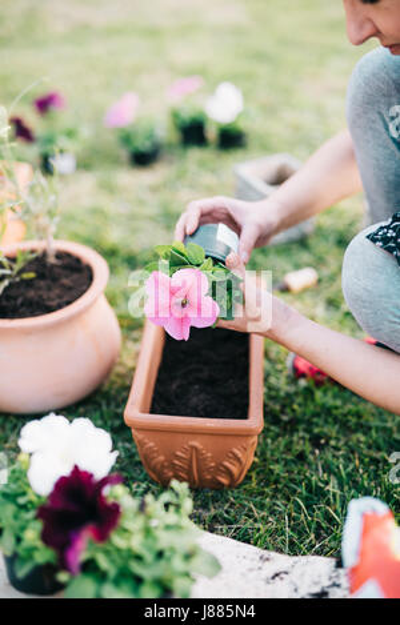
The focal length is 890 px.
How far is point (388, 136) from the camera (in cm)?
111.3
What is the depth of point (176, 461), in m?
1.071
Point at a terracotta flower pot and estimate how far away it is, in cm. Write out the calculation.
Position in the image: (188, 433)
Opposite edges: (135, 373), (246, 473)
Apparent size = √((246 − 135)² + (473 − 373)²) = 149 px
Real size ≈ 17.8 cm
Depth = focal length × real size ÷ apparent size = 890 × 17.8 ÷ 149 = 106.3 cm
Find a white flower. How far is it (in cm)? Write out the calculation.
Position in the image: (64, 449)
Opposite edges: (24, 452), (111, 447)
Apparent size = √((111 − 24)² + (452 − 447)²) = 87 px
Real size ≈ 8.7 cm
Depth = focal length × real size ÷ apparent size = 890 × 8.7 ÷ 87 = 89.0 cm
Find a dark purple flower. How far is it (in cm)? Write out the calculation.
Position in the image: (78, 516)
Opposite edges: (60, 565), (94, 477)
Apparent size = √((94 − 60)² + (565 − 477)²) = 94 px
Real size ≈ 8.8 cm
Depth = focal length × real size ÷ apparent size = 890 × 8.8 ÷ 94 = 83.3 cm
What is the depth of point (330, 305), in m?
1.423
